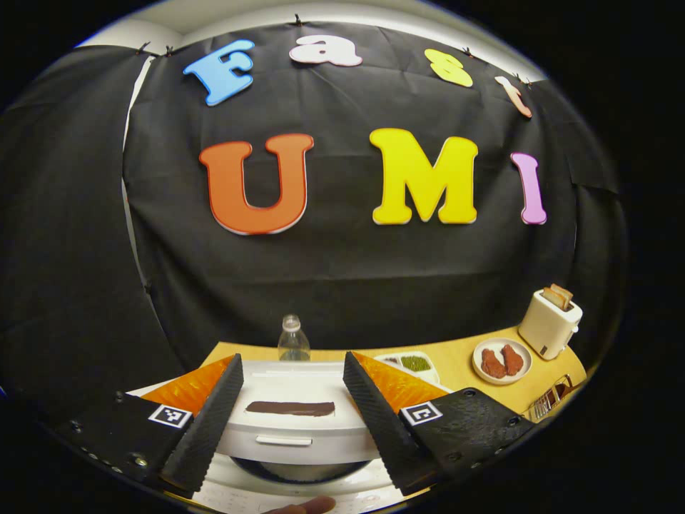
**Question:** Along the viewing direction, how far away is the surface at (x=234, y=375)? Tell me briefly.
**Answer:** Along the camera's viewing axis, the surface at (x=234, y=375) is 108 mm out.

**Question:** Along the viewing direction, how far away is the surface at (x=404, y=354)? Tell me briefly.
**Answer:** Along the camera's viewing axis, the surface at (x=404, y=354) is 518 mm out.

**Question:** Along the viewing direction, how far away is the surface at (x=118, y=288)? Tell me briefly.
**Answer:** Along the camera's viewing axis, the surface at (x=118, y=288) is 416 mm out.

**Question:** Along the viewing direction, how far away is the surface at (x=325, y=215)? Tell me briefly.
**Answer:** Along the camera's viewing axis, the surface at (x=325, y=215) is 555 mm out.

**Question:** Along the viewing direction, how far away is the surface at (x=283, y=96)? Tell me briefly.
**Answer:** Along the camera's viewing axis, the surface at (x=283, y=96) is 455 mm out.

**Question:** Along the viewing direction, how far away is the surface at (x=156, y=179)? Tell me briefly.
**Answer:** Along the camera's viewing axis, the surface at (x=156, y=179) is 455 mm out.

